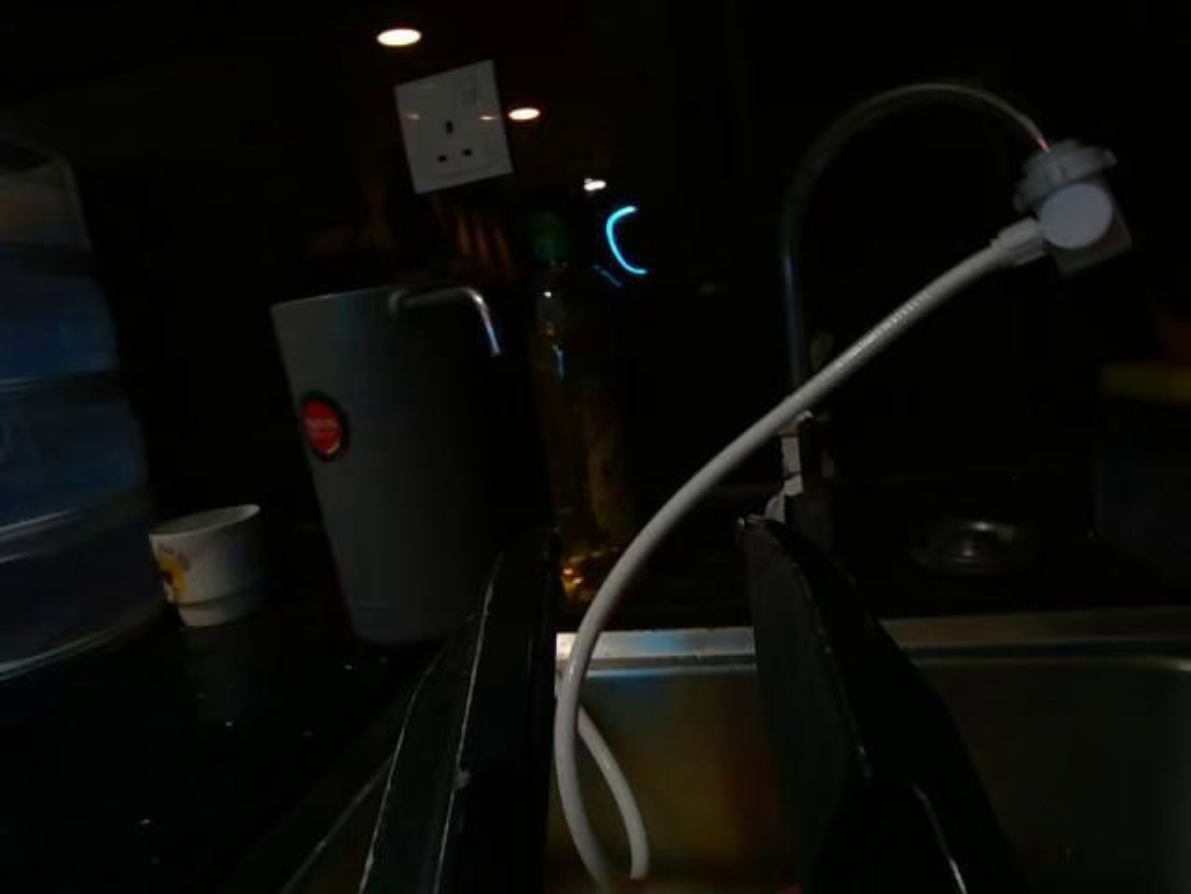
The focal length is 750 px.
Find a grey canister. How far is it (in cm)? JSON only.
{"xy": [386, 364], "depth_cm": 48.3}
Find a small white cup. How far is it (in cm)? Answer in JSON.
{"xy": [205, 550], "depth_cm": 60.0}
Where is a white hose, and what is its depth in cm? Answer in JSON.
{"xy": [1018, 243], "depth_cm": 36.1}
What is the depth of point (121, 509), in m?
0.613
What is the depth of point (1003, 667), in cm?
44.0
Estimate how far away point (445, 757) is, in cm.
6.6
